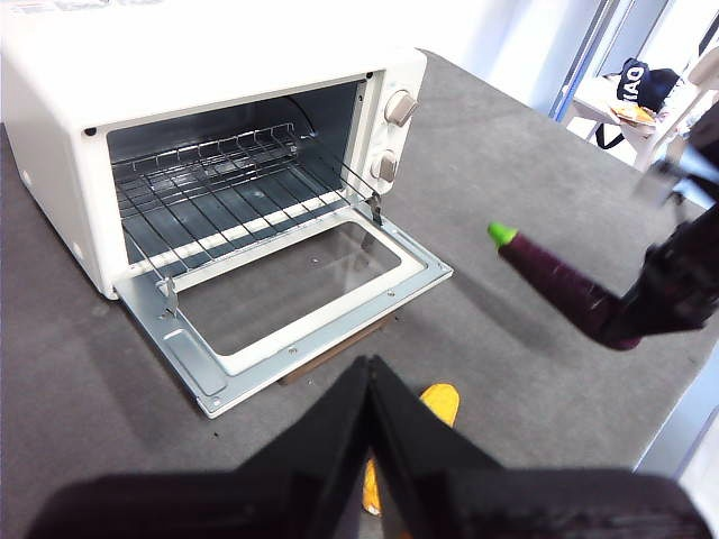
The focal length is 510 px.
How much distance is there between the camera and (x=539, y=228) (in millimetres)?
721

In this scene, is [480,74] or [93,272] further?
[480,74]

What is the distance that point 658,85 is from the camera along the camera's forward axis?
187.4 cm

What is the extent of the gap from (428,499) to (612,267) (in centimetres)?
70.4

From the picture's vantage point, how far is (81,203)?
0.390 meters

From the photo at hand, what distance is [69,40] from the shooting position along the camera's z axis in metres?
0.409

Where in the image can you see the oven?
(214, 146)

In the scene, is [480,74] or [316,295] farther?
[480,74]

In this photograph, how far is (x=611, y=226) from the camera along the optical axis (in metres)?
0.762

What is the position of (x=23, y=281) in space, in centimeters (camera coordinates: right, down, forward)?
(-33.2, 1.1, 49.3)

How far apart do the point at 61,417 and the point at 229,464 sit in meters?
0.139

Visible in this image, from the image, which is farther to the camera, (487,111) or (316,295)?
(487,111)

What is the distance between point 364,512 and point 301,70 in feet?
1.229

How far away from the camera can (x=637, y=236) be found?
75.6 centimetres

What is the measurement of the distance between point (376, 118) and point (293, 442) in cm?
50.0

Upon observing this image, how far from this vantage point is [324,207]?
0.589 metres

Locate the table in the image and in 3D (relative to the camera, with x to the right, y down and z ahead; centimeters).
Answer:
[493,327], at (13.9, 6.3, 56.5)

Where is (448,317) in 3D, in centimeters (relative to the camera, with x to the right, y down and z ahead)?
(8.9, 5.2, 56.2)

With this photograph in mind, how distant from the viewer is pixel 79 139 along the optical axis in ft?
1.134
